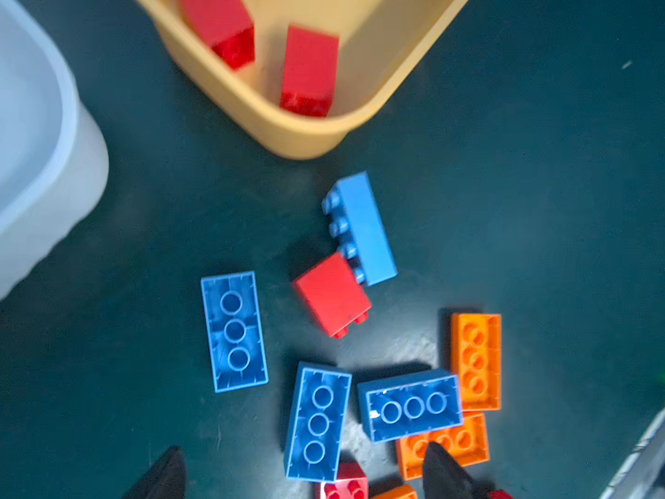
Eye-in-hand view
Measured in 3D, the distance from the surface at (123, 28) to the surface at (190, 135) is 75 mm.
The range from the camera to the surface at (549, 424) is 253 mm.
Ranking the surface at (190, 135) and the surface at (519, 151) by depth, the farther comes out as the surface at (519, 151).
The scene depth at the surface at (284, 444) is 203 mm.
From the lens, the surface at (123, 28) is about 196 mm away.
The camera is separated from the surface at (402, 183) by 238 mm.
The camera is separated from the surface at (586, 230) by 275 mm.
